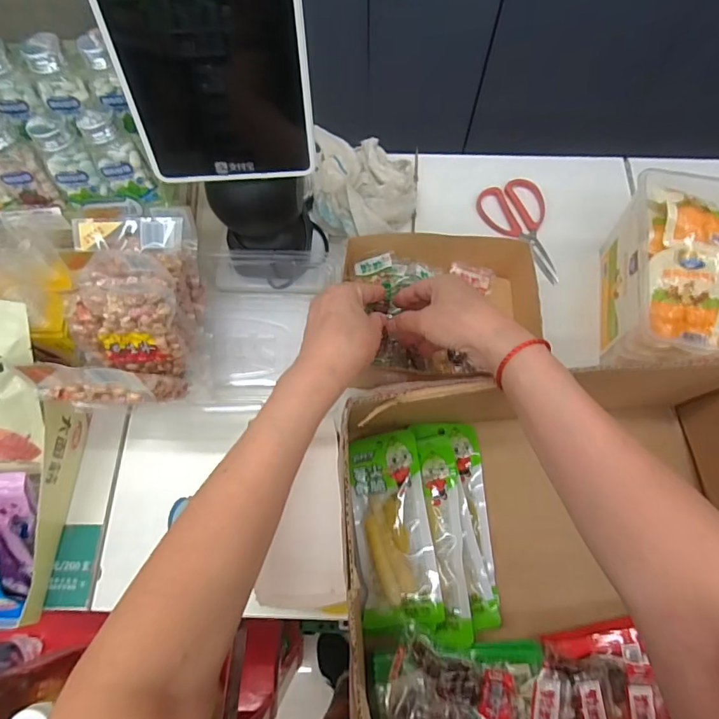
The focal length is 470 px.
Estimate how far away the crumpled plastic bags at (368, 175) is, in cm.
59.0
